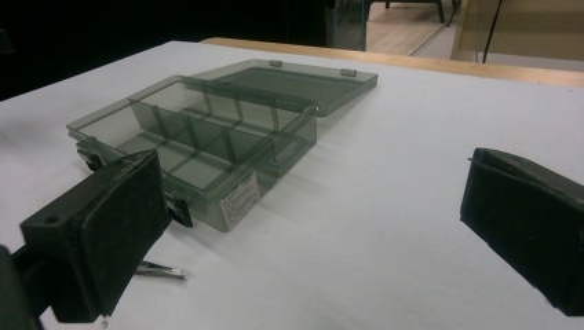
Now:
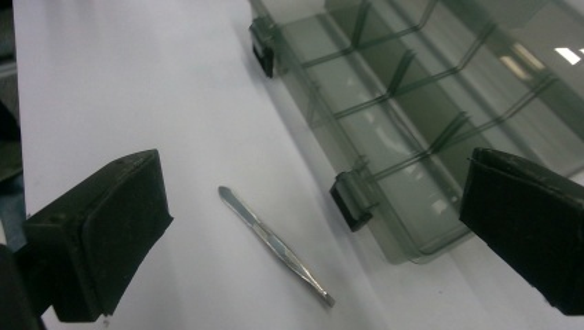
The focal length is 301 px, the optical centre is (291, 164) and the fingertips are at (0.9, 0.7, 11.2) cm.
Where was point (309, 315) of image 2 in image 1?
[168, 297]
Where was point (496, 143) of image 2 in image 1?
[277, 142]
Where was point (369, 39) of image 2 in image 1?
[177, 131]
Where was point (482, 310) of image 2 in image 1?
[296, 224]
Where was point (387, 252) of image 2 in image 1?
[219, 227]
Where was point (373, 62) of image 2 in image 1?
[184, 140]
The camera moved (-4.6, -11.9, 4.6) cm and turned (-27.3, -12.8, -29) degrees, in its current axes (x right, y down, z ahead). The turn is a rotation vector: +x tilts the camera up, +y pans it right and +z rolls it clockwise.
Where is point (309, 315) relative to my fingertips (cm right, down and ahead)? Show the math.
Same point in image 1: (168, 297)
Lens distortion: small
Without the rotation = (168, 297) rotated by (27.3, 12.8, 29) degrees = (234, 97)
Parallax in y = 97 - 315 = -218 px
Pixels from centre = 97 - 164 = -67 px
Depth = (focal length * move down - pixels from centre * move ahead) / parallax = (301 * (-11.9) - (-67) * 4.6) / (-218) = (-3581.9 - (-308.2)) / (-218) = -3273.7 / (-218) = 15.0 cm
Right of the camera = (x - centre x) * depth / focal length = (309 - 291) * 15.0 / 301 = 0.9 cm
Down from the camera = (y - centre y) * depth / focal length = (315 - 164) * 15.0 / 301 = 7.5 cm
Offset = (right, down, depth) - fingertips = (0.9, 7.5, 15.0) - (0.9, 0.7, 11.2) = (0.0, 6.8, 3.8) cm
Between the fingers? no
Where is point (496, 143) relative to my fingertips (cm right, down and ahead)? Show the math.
Same point in image 1: (277, 142)
Lens distortion: small
Without the rotation = (277, 142) rotated by (27.3, 12.8, 29) degrees = (403, -2)
Parallax in y = -2 - 143 = -145 px
Pixels from centre = -2 - 164 = -166 px
Depth = (focal length * move down - pixels from centre * move ahead) / parallax = (301 * (-11.9) - (-166) * 4.6) / (-145) = (-3581.9 - (-763.6)) / (-145) = -2818.3 / (-145) = 19.4 cm
Right of the camera ~ 13.4 cm
Down from the camera ~ -1.4 cm
Offset = (right, down, depth) - fingertips = (13.4, -1.4, 19.4) - (0.9, 0.7, 11.2) = (12.5, -2.1, 8.2) cm
Between the fingers? no
